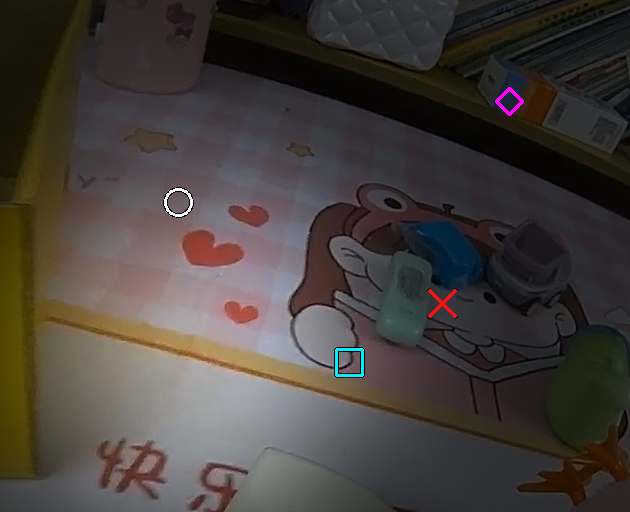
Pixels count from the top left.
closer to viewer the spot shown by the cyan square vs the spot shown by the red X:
the spot shown by the cyan square
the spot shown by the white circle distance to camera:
0.391 meters
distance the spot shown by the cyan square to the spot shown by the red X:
0.092 meters
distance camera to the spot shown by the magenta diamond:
0.603 meters
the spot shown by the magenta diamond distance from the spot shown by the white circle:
0.359 meters
